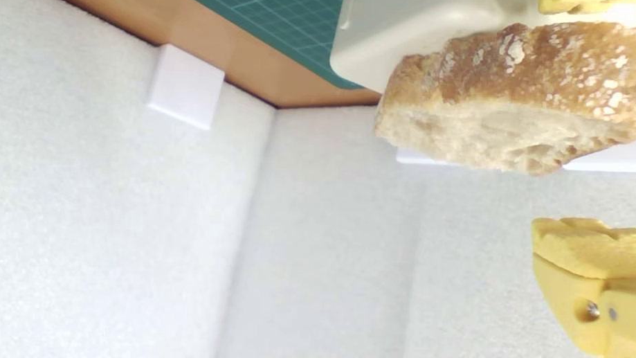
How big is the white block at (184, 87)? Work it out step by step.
Actual span: about 6.7 cm
Opposite edges: (173, 116), (197, 58)
Apparent span = sqrt((197 - 173)^2 + (116 - 58)^2) = 63 px
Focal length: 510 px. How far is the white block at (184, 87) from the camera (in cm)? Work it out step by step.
Distance = focal length * actual span / apparent span = 510 * 6.7 / 63 = 54.2 cm
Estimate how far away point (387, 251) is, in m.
0.462
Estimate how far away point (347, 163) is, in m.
0.529
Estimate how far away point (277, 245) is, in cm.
56.1
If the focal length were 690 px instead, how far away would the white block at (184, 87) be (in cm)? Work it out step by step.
Distance = focal length * actual span / apparent span = 690 * 6.7 / 63 = 73.4 cm
